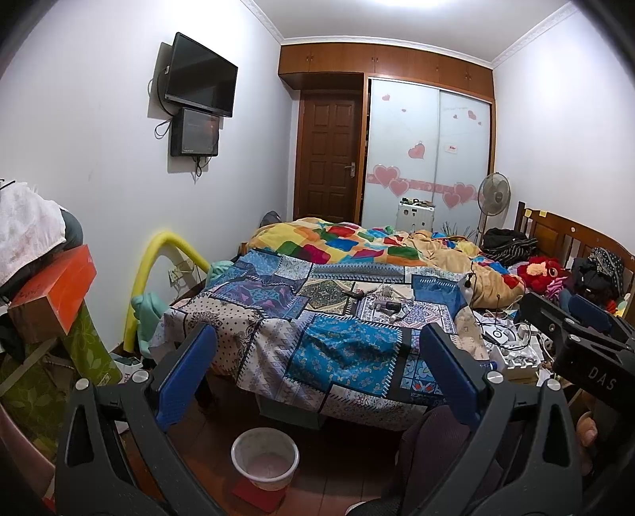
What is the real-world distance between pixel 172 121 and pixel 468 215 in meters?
2.882

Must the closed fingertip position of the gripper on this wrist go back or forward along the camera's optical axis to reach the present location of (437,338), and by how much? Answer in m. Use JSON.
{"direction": "back", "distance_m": 0.027}

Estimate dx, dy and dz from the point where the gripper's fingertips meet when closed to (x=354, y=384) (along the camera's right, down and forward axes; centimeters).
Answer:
(8.8, 27.7, 40.1)

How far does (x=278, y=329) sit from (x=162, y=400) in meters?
0.536

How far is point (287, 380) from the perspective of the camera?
0.543 metres

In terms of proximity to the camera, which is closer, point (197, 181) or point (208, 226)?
point (197, 181)

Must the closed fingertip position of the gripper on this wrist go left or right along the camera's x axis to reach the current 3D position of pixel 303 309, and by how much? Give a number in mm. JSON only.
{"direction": "left", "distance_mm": 42}

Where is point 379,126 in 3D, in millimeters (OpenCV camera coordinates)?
(651, -1375, 2267)

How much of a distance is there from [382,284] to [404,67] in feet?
8.192

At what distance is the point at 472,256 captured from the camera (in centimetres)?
137.1

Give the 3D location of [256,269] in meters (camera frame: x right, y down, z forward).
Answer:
(-0.258, 0.056, 1.002)

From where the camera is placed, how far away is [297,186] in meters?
3.293

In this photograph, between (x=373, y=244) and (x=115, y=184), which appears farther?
(x=373, y=244)

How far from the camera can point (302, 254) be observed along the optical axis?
3.673ft

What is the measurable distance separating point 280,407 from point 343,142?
3.050m

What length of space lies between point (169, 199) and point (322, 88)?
2.613 m

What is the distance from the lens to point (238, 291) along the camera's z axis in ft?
2.335

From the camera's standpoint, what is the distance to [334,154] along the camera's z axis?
3051 mm

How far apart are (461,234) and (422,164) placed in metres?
0.912

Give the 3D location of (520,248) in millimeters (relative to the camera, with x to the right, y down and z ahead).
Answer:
(1392, -52, 1253)

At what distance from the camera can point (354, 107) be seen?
2769 mm

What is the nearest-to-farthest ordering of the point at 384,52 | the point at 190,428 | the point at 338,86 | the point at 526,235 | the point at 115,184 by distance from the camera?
the point at 190,428 → the point at 115,184 → the point at 526,235 → the point at 384,52 → the point at 338,86

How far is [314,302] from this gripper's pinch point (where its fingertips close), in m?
0.635

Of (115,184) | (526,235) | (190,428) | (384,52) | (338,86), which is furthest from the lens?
(338,86)

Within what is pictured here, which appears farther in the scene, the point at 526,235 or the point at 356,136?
the point at 356,136

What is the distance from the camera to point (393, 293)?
2.672ft

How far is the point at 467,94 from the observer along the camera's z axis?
1895mm
